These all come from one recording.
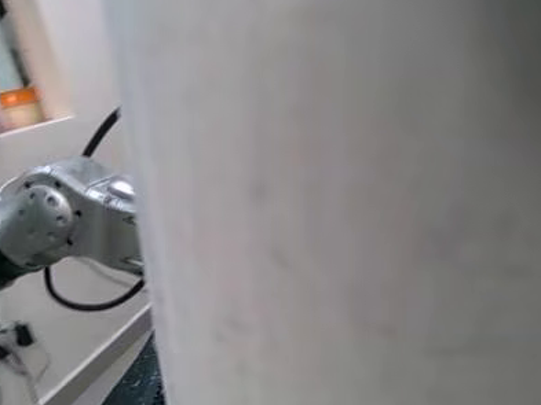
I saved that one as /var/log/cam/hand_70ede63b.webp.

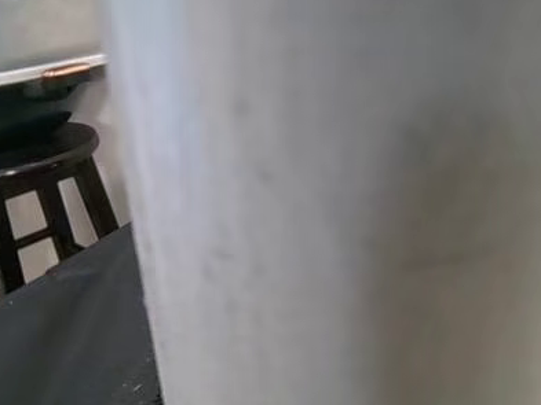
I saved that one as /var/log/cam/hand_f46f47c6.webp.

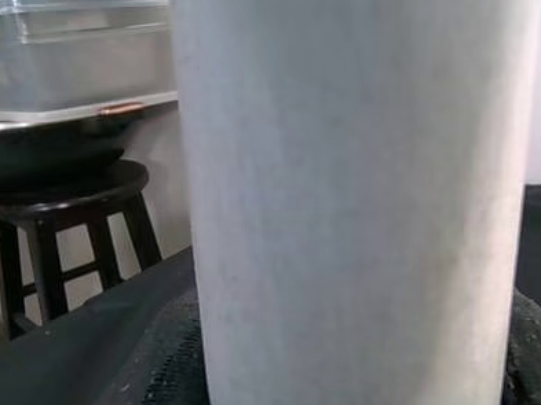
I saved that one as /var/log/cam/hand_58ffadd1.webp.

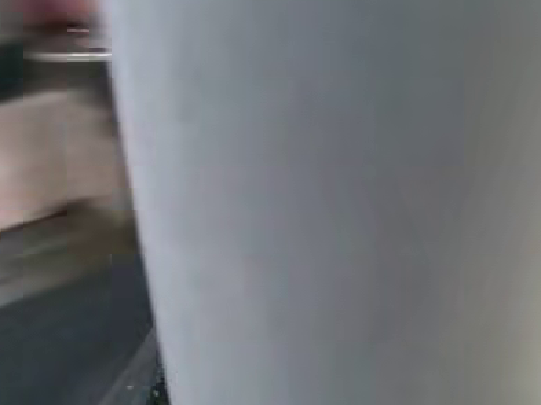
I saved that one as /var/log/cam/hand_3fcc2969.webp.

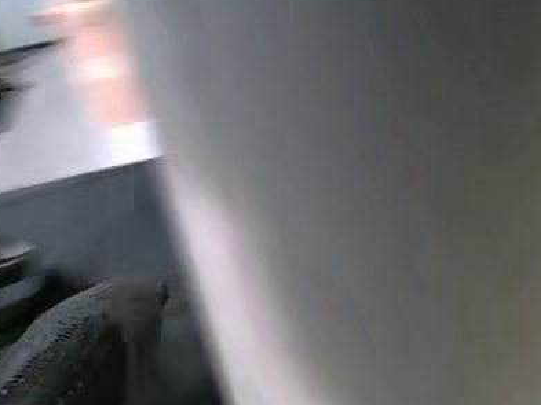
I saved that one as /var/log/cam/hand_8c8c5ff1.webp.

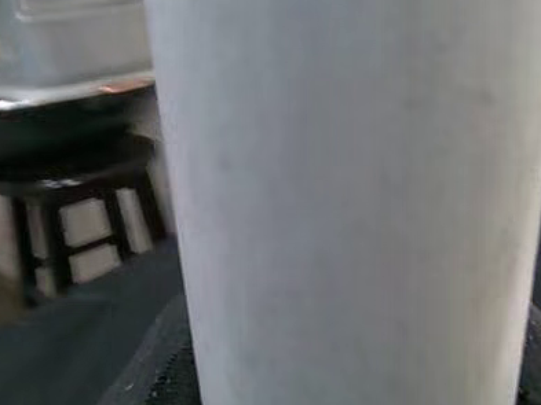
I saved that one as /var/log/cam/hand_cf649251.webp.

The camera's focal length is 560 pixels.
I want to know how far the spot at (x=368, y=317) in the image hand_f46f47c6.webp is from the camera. Depth: 0.050 metres.
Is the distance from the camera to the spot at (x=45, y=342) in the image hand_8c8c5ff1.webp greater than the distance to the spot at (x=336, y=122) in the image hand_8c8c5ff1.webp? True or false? true
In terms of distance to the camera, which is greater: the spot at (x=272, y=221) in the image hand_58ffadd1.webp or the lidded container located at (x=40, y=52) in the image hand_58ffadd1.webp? The lidded container located at (x=40, y=52) in the image hand_58ffadd1.webp is farther.
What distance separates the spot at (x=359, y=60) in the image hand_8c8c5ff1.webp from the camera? I'd say 0.042 metres.
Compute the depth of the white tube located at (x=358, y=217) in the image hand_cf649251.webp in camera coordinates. Roughly 0.052 metres from the viewpoint.
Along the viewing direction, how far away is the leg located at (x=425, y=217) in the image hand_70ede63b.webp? About 0.047 metres.
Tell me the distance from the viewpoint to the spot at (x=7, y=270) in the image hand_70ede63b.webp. About 0.359 metres.
